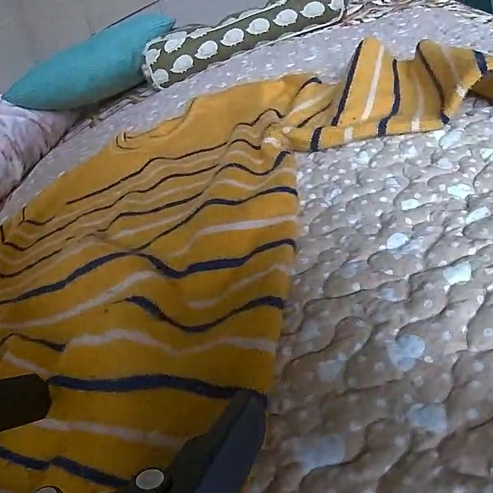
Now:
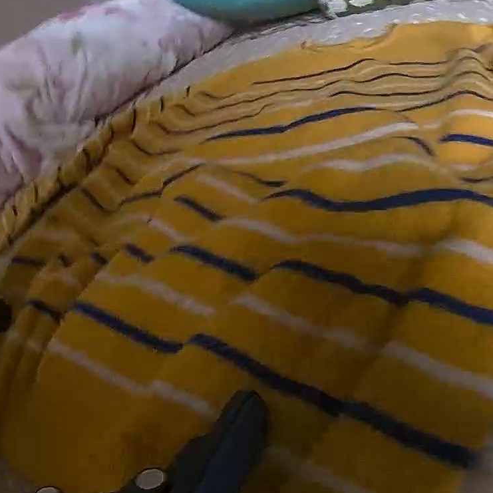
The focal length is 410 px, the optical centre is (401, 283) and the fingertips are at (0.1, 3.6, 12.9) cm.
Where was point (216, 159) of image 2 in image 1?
[24, 319]
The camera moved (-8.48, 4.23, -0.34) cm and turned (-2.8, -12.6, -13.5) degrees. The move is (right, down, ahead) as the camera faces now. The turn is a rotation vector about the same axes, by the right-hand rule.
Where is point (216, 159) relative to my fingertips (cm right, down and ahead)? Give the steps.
Match in image 1: (24, 319)
Lens distortion: significant, but it mostly cancels in the depth
With the camera's turn undone = (24, 319) rotated by (2.8, 12.6, 13.5) degrees = (167, 229)
Shift in y = 229 - 159 = 70 px
Pixels from centre = 229 - 283 = -54 px
Depth = (focal length * move down - pixels from centre * move ahead) / shift = (410 * 4.23 - (-54) * (-0.34)) / 70 = (1734.3 - 18.36) / 70 = 1715.94 / 70 = 24.5 cm
Right of the camera ≈ -12.4 cm
Down from the camera ≈ -8.3 cm
Offset = (right, down, depth) - fingertips = (-12.4, -8.3, 24.5) - (0.1, 3.6, 12.9) = (-12.5, -11.9, 11.6) cm
Between the fingers? no
